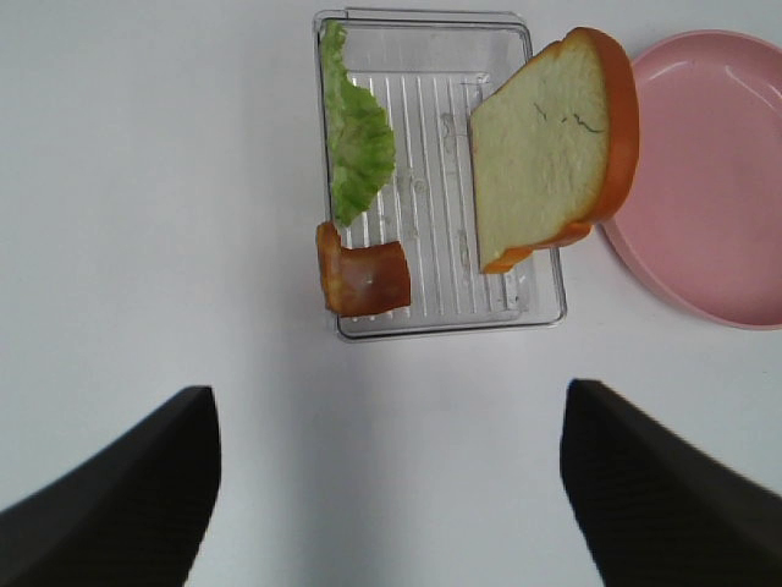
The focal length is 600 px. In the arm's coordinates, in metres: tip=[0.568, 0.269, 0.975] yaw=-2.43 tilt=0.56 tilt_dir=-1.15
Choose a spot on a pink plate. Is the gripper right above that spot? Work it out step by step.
Pink plate: at (709, 184)
Spot straight below the gripper: (305, 389)
Error right in the image ≈ 0.280 m
Error up in the image ≈ 0.145 m
Image right, in the arm's axes = (cos(yaw), sin(yaw)) = (cos(-2.43), sin(-2.43)) = (-0.757, -0.653)
Image up, in the arm's axes = (-sin(yaw), cos(yaw)) = (0.653, -0.757)
Move = error right · image right + error up · image up = 0.280 · (-0.757, -0.653) + 0.145 · (0.653, -0.757) = (-0.117, -0.293) m
Goal = tip + move = (0.568, 0.269) + (-0.117, -0.293) = (0.451, -0.024) m
Distance to move = √((-0.117)² + (-0.293)²) = 0.315 m
Lined up (within 0.02 m)? 0.315 ≥ 0.02, so no
